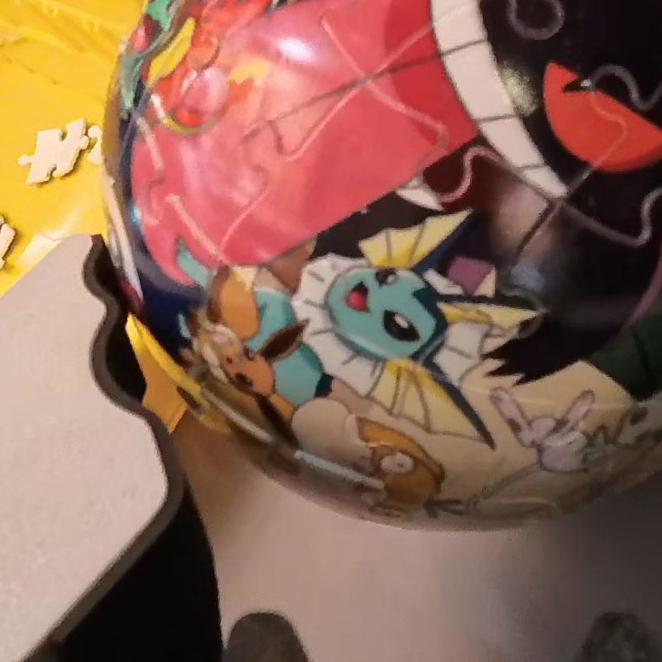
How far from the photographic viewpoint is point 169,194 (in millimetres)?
91

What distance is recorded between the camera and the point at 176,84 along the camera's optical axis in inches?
3.45

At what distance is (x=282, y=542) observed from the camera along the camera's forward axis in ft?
0.709

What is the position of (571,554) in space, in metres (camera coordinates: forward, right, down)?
(0.171, 0.062, 0.055)

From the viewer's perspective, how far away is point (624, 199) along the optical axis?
0.245ft

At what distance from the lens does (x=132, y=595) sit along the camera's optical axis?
0.072 m

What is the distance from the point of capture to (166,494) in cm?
7.7

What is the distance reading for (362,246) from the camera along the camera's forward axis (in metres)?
0.079

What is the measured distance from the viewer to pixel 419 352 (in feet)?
0.270

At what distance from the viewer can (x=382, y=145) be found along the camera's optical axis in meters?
0.075
